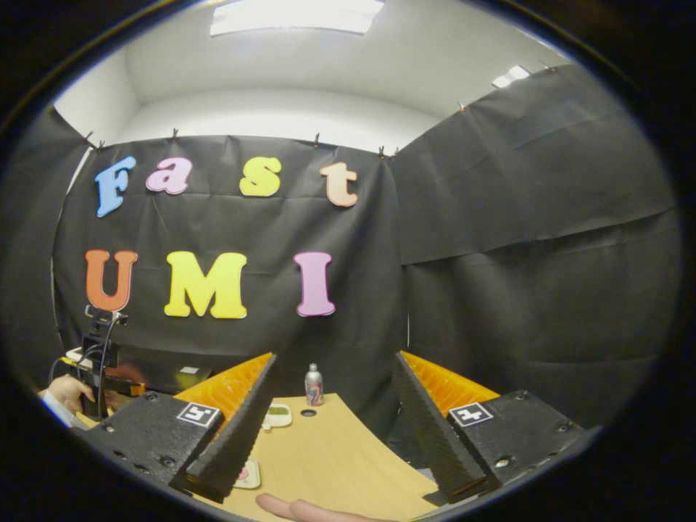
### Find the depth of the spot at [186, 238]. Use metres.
0.812 metres

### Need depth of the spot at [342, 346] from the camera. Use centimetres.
93.7 centimetres

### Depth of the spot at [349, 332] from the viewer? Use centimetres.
96.8 centimetres

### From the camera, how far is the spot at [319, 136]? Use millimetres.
1278 millimetres

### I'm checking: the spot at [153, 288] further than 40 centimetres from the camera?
yes

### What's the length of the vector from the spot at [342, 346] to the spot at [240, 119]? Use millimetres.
2098 millimetres

